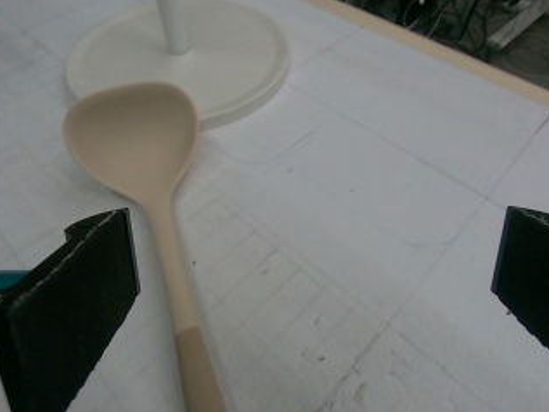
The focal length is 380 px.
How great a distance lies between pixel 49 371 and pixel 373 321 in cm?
17.8

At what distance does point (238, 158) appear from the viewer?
0.937ft

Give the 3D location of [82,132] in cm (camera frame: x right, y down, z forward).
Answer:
(-12.9, -4.9, 25.1)

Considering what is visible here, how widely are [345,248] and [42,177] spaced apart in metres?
0.224

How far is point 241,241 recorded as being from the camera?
0.791ft

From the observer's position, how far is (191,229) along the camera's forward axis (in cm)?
24.7

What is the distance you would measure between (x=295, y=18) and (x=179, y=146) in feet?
0.778

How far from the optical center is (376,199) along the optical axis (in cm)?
26.1

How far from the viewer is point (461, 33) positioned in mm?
1492

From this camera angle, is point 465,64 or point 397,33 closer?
point 465,64

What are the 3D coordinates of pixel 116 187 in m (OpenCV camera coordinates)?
(-0.108, -0.012, 0.257)

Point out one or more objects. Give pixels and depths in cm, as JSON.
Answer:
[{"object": "ladle", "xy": [135, 135], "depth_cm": 26.7}]

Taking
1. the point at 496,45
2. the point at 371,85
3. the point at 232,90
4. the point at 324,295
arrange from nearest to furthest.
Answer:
the point at 324,295
the point at 232,90
the point at 371,85
the point at 496,45

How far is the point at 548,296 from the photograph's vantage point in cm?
7.5

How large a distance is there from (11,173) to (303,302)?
0.236 meters

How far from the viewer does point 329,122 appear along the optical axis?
1.016 ft

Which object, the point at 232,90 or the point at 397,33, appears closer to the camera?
the point at 232,90

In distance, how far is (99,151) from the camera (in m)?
0.259
